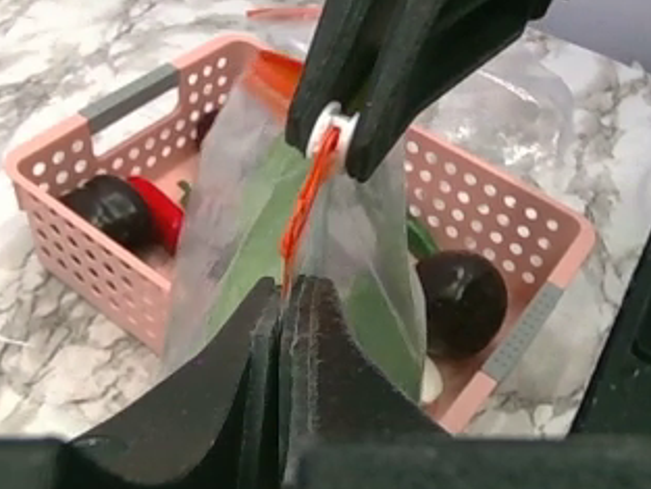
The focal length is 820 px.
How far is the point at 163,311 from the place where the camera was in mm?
432

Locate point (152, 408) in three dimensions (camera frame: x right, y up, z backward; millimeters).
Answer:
(-18, -17, -87)

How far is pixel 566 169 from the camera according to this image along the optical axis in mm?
655

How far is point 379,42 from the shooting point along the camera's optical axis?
7.49 inches

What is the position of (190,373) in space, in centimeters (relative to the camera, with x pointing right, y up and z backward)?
(-1.6, -1.5, -9.8)

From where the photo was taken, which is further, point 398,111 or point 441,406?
point 441,406

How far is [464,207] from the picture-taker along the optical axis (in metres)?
0.535

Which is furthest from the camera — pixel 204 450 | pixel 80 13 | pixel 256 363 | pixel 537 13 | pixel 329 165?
pixel 80 13

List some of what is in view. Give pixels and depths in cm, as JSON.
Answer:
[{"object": "basket", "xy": [75, 229], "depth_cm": 44.4}]

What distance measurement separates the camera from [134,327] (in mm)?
476

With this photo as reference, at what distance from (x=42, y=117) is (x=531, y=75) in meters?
0.406

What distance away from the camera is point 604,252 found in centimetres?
59.1

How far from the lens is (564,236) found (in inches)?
19.53

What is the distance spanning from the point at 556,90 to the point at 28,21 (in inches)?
18.26

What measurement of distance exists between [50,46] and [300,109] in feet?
1.835

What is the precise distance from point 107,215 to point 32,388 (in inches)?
4.14

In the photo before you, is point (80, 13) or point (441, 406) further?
point (80, 13)

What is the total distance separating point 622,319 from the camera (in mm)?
549
